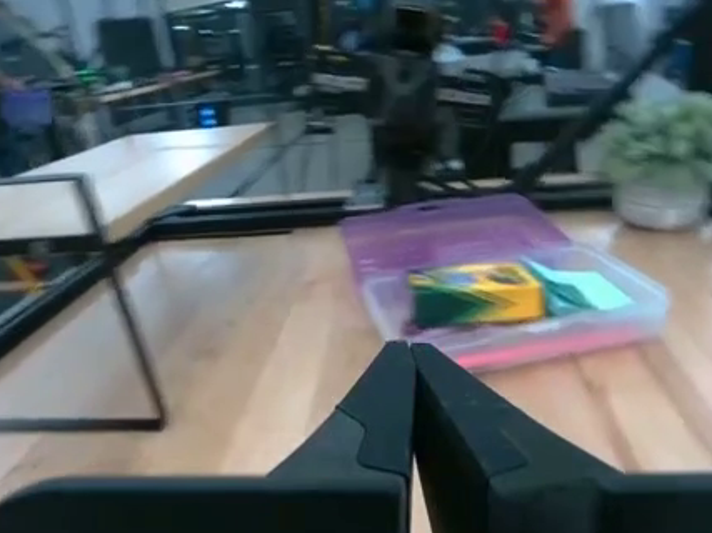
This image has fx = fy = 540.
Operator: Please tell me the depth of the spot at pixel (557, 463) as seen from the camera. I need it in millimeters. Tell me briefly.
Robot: 60 millimetres or so.
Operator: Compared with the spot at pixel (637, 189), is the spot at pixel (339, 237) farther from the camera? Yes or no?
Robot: Yes.
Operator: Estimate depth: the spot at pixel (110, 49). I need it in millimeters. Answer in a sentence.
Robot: Its depth is about 3975 millimetres.
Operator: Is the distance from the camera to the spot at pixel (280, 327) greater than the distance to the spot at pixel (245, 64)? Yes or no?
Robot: No.
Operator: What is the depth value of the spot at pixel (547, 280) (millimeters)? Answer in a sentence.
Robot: It's about 421 millimetres away.
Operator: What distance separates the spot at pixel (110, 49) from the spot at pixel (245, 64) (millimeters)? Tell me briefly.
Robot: Approximately 973 millimetres.
